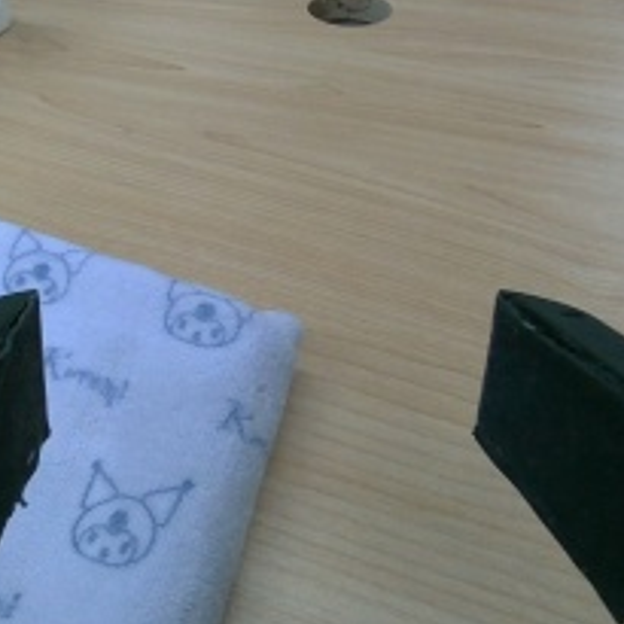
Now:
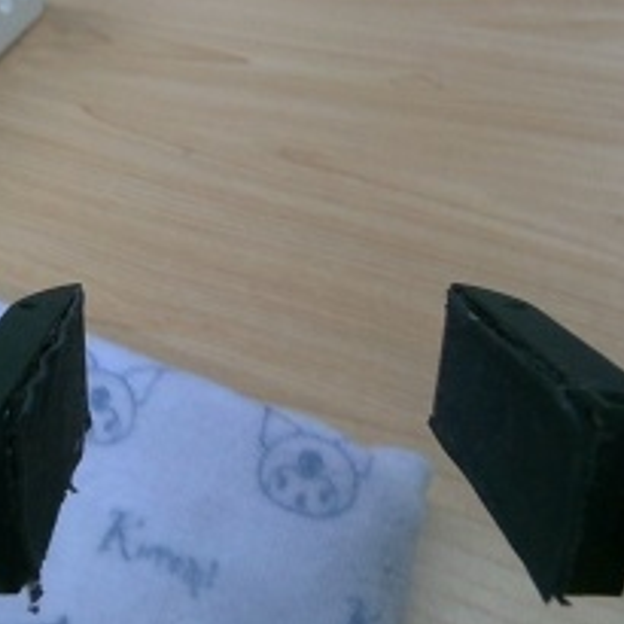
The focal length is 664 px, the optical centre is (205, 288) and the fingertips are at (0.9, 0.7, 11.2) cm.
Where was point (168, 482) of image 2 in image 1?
[93, 326]
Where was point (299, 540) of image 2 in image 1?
[194, 361]
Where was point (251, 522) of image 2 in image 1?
[156, 351]
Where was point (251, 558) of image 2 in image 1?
[154, 374]
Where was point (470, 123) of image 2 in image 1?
[361, 118]
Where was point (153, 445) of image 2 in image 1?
[82, 302]
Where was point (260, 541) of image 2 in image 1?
[163, 363]
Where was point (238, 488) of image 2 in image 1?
[148, 329]
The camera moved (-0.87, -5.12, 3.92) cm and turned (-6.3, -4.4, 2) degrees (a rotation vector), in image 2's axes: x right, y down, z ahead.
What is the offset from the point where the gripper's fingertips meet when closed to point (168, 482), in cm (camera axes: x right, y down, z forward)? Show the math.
Same point in image 1: (93, 326)
Lens distortion: small
With the camera's turn undone = (93, 326) rotated by (6.3, 4.4, -2) degrees = (145, 256)
Parallax in y = 256 - 482 = -226 px
Pixels from centre = 256 - 288 = -32 px
Depth = (focal length * move down - pixels from centre * move ahead) / parallax = (664 * (-5.12) - (-32) * 3.92) / (-226) = (-3399.68 - (-125.44)) / (-226) = -3274.24 / (-226) = 14.5 cm
Right of the camera = (x - centre x) * depth / focal length = (168 - 205) * 14.5 / 664 = -0.8 cm
Down from the camera = (y - centre y) * depth / focal length = (482 - 288) * 14.5 / 664 = 4.2 cm
Offset = (right, down, depth) - fingertips = (-0.8, 4.2, 14.5) - (0.9, 0.7, 11.2) = (-1.7, 3.5, 3.3) cm
If I closed now, would that point be between the fingertips? no
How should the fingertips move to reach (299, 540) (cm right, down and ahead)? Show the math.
Same point in image 1: (194, 361)
Lens distortion: small
With the camera's turn undone = (194, 361) rotated by (6.3, 4.4, -2) degrees = (246, 287)
Parallax in y = 287 - 540 = -253 px
Pixels from centre = 287 - 288 = -1 px
Depth = (focal length * move down - pixels from centre * move ahead) / parallax = (664 * (-5.12) - (-1) * 3.92) / (-253) = (-3399.68 - (-3.92)) / (-253) = -3395.76 / (-253) = 13.4 cm
Right of the camera = (x - centre x) * depth / focal length = (299 - 205) * 13.4 / 664 = 1.9 cm
Down from the camera = (y - centre y) * depth / focal length = (540 - 288) * 13.4 / 664 = 5.1 cm
Offset = (right, down, depth) - fingertips = (1.9, 5.1, 13.4) - (0.9, 0.7, 11.2) = (1.0, 4.4, 2.2) cm
If I closed now, would that point be between the fingertips? no
